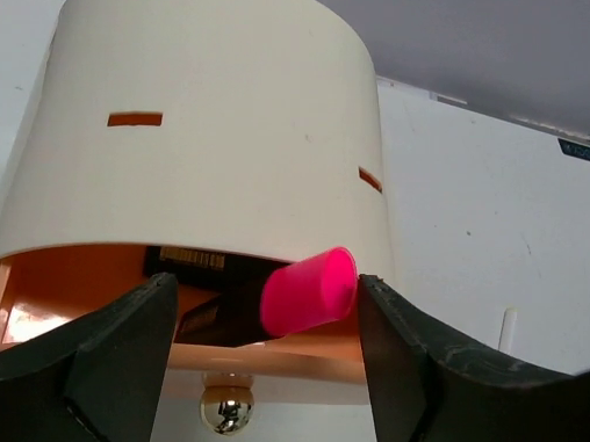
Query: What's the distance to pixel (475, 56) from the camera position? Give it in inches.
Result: 26.4
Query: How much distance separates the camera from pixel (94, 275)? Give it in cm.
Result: 20.4
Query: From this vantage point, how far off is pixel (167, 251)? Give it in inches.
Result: 8.5
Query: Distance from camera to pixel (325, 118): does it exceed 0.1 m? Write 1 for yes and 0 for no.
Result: 1
